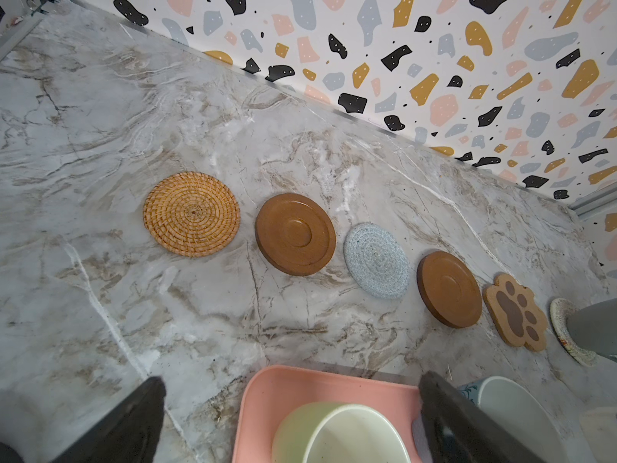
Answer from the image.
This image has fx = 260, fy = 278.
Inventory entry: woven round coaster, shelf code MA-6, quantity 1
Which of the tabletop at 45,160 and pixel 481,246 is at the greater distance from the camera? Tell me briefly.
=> Pixel 481,246 is more distant.
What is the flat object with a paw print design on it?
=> A paw-print coaster
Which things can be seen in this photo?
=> There are several coasters, a pink tray or container, some cups, a marble-look surface, a terrazzo-patterned backdrop and the dark gripper fingers.
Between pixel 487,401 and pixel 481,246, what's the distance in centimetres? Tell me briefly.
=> ~30.3 cm
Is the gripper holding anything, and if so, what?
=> No, the gripper doesn't appear to be holding anything.
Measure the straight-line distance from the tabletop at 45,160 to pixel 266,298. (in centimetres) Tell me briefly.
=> 28.0 cm
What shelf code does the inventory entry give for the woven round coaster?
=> The shelf code given is MA-6.
